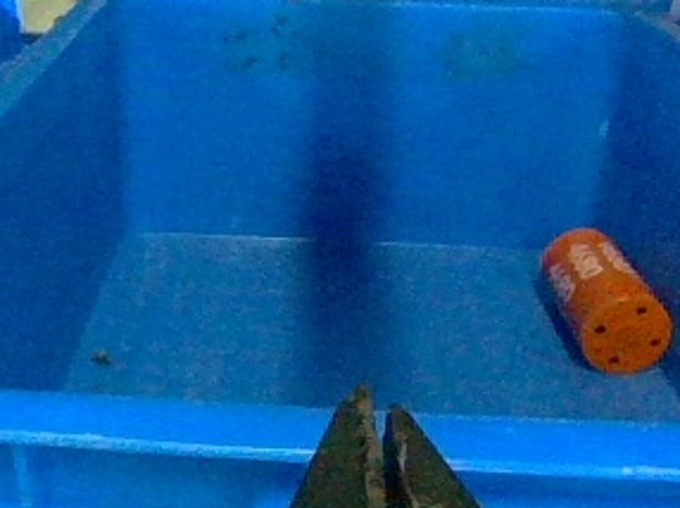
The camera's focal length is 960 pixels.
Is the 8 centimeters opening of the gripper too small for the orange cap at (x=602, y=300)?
no
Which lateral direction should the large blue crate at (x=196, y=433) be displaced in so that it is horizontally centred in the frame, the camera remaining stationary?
right
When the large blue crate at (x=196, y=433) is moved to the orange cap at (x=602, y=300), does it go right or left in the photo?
right
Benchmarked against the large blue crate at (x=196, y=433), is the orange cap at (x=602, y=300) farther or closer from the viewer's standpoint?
farther
